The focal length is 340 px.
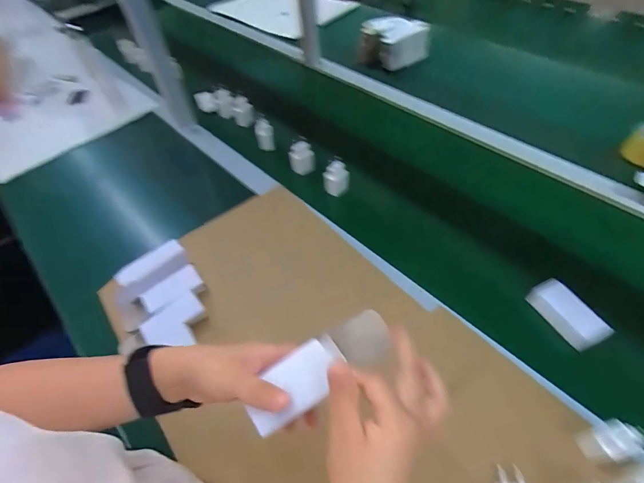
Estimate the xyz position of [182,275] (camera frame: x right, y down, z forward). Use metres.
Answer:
(-0.225, 0.055, 0.554)

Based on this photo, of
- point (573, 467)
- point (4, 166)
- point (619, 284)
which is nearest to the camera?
point (573, 467)

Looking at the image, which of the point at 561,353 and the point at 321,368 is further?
the point at 561,353

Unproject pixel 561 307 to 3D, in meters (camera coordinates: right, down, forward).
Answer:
(0.355, 0.097, 0.510)

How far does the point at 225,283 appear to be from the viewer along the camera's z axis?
65.0 centimetres

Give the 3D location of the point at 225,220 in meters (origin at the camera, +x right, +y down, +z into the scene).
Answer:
(-0.187, -0.042, 0.668)

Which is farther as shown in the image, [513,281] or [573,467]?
[513,281]

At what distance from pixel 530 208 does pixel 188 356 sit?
2.203 ft

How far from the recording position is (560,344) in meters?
0.67

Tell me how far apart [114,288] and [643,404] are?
0.93 meters

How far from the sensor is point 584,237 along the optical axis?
0.65 metres

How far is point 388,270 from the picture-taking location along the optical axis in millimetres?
576

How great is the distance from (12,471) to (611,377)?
85.0 cm

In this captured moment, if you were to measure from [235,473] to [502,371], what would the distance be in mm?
356

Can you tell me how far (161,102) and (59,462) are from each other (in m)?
0.95

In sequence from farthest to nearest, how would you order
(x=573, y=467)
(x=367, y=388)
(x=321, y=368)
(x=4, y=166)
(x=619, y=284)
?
(x=4, y=166)
(x=619, y=284)
(x=573, y=467)
(x=321, y=368)
(x=367, y=388)

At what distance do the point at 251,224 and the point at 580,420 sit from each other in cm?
56.5

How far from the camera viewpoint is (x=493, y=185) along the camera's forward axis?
0.74m

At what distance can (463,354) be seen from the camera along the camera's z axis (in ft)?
1.56

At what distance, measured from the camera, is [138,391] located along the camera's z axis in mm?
304

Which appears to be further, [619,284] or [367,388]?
[619,284]

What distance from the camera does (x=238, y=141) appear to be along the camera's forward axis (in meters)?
1.02

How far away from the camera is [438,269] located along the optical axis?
73.3 cm
